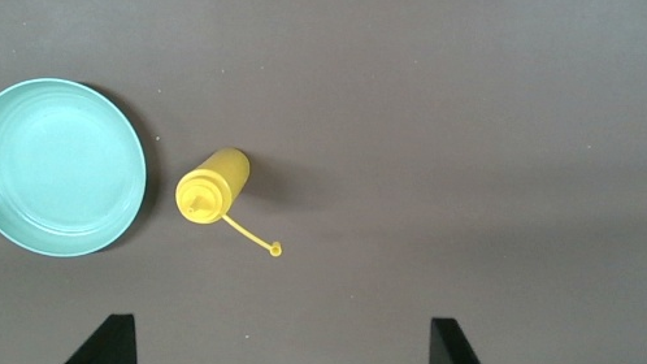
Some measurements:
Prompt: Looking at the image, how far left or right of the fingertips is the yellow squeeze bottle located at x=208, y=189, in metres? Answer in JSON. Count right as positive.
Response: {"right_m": -0.079}

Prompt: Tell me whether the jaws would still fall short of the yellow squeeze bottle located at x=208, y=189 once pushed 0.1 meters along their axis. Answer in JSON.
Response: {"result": true}

